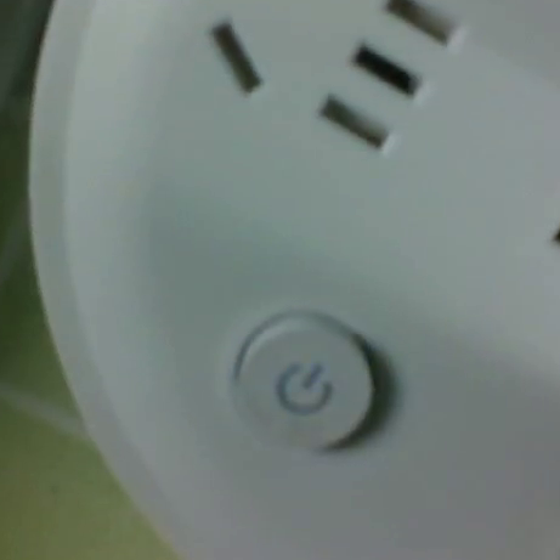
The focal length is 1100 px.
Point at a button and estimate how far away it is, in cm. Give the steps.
Location: (300, 377)
Endpoints: (236, 368), (374, 393)
Size in pixels = sqrt((374 - 236)**2 + (393 - 368)**2) = 140 px
Actual size ~ 1.6 cm
Depth = focal length * actual size / size in pixels = 1100 * 1.6 / 140 = 12.6 cm
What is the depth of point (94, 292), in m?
0.126
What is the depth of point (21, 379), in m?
0.161
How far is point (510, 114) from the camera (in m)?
0.115
